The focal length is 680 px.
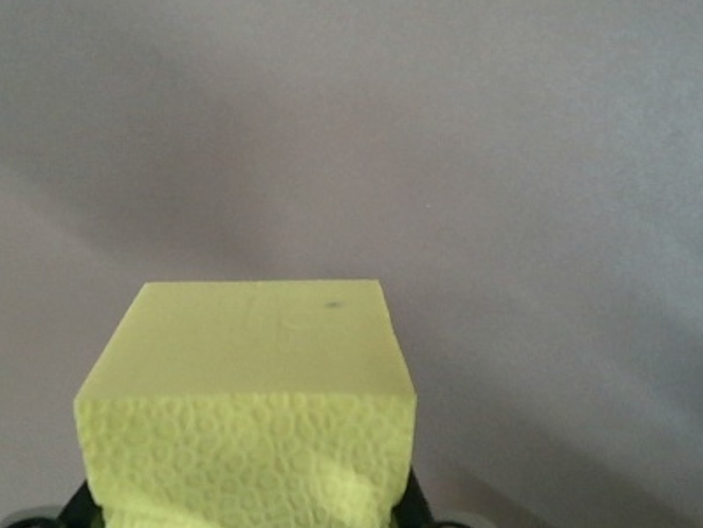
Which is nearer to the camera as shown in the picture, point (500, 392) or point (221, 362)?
point (221, 362)

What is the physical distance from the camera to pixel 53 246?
28.1 centimetres

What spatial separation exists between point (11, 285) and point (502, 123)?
0.217 metres

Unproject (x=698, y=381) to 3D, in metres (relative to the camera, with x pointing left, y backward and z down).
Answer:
(-0.142, -0.291, 0.048)

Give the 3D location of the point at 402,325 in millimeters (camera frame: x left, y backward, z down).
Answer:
(-21, -288, 25)

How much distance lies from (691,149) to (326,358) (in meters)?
0.185

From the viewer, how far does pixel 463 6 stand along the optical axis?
0.237 metres

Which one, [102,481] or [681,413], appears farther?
[681,413]

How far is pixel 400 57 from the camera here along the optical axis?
0.803 ft

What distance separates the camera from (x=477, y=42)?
0.242 meters

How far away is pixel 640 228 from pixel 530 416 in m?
0.093

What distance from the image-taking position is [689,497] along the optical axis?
31.5cm

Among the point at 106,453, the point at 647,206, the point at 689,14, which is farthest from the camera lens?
the point at 647,206

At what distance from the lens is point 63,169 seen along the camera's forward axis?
0.877 feet

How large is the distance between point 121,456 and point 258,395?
2.8 centimetres

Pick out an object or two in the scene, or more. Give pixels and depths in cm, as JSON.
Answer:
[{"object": "yellow foam cube", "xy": [248, 453], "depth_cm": 12.2}]

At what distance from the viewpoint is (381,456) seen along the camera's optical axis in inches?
4.91

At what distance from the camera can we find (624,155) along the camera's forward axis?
256mm
